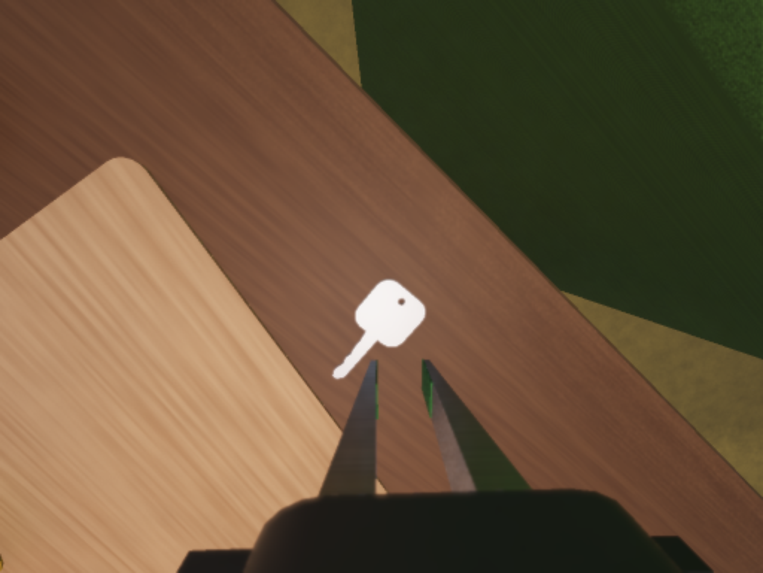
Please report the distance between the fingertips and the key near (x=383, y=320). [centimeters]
2.6 cm

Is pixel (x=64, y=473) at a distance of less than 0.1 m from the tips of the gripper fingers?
no

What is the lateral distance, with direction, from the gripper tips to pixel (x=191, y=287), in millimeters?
98 mm to the left

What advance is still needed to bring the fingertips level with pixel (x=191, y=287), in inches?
0.4 in

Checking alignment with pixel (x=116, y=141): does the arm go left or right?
left

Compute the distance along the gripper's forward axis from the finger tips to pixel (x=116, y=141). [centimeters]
1.2 cm

